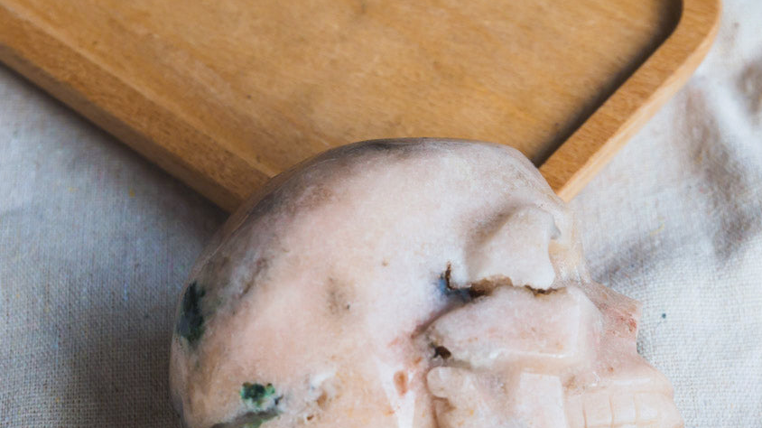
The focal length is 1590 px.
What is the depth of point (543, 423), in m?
0.32
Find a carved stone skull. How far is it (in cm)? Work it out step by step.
Pixel: (416, 348)
Edge pixels: (181, 298), (676, 414)
Span in the image = sqrt((676 - 181)^2 + (414 - 298)^2) = 508 px
Real span: about 10.3 cm
Distance from the camera = focal length * real span / span in the image = 1590 * 10.3 / 508 = 32.2 cm
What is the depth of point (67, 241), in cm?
41.0
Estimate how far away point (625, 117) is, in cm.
40.5
